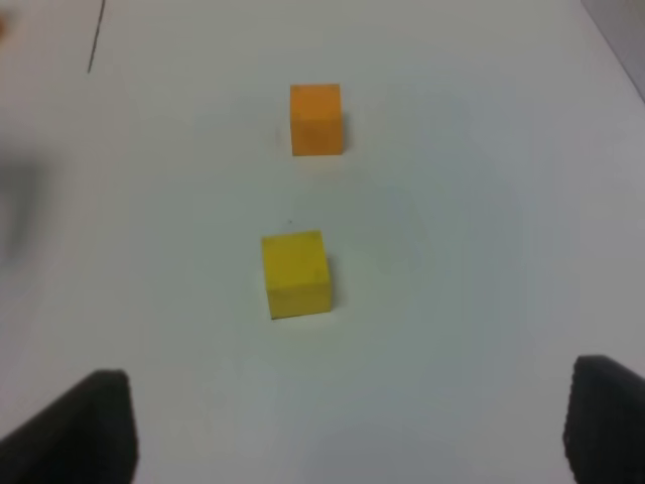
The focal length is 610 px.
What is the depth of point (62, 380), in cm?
37.9
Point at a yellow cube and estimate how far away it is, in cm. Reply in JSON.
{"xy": [296, 269], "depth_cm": 38.3}
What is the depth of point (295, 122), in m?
0.47
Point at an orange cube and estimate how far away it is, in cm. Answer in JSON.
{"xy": [316, 108], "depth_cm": 47.4}
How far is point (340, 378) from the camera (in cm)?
38.2
